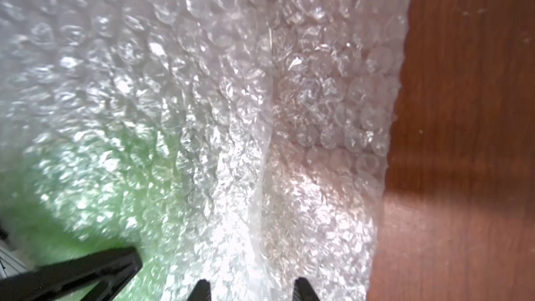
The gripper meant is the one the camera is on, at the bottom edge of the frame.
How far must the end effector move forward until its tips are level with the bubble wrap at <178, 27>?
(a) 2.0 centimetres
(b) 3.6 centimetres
b
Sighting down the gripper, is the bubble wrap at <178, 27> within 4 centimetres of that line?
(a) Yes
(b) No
b
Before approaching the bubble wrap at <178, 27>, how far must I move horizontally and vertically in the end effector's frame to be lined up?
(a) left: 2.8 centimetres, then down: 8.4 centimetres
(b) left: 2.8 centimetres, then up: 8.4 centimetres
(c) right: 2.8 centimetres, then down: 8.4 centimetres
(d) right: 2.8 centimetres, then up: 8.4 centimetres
b
